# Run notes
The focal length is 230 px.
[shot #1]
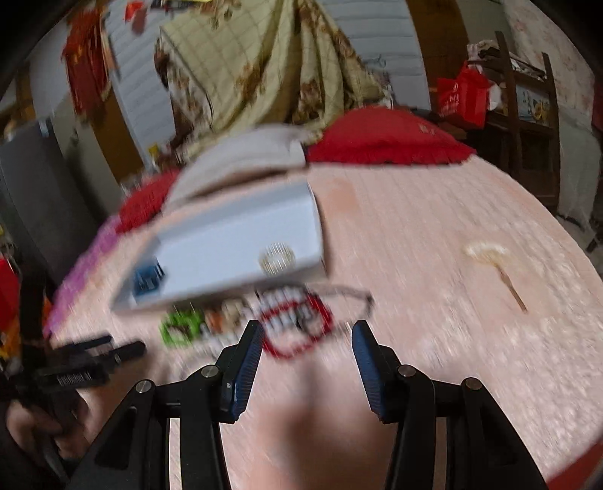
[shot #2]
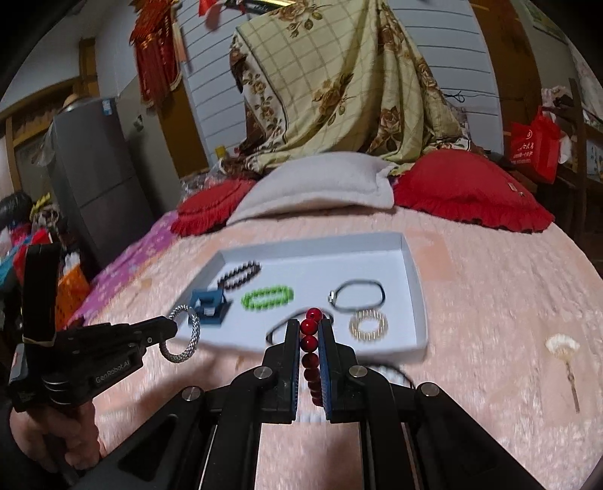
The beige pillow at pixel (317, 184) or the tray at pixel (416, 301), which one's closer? The tray.
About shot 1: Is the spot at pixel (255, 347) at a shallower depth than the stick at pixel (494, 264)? Yes.
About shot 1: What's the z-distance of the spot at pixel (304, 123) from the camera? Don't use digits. Thirty-three inches.
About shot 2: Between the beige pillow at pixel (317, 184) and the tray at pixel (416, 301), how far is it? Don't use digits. Thirteen inches.
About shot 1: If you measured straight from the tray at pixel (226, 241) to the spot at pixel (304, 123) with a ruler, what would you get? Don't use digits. Thirty-one inches.
